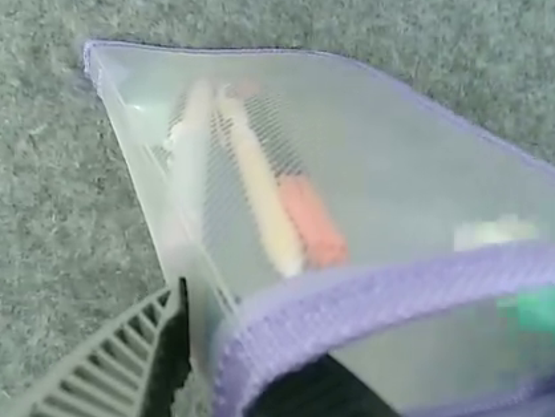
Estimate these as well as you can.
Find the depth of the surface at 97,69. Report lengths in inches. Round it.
10
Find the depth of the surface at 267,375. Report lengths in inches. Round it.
4
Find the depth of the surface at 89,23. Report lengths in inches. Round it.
10
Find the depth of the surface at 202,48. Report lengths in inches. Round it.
11
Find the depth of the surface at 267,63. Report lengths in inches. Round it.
11
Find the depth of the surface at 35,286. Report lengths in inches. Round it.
10
